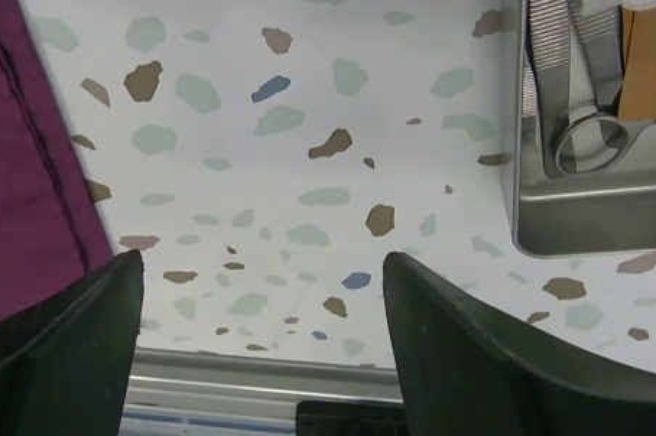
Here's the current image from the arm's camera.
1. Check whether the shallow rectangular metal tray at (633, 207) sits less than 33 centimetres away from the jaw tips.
Yes.
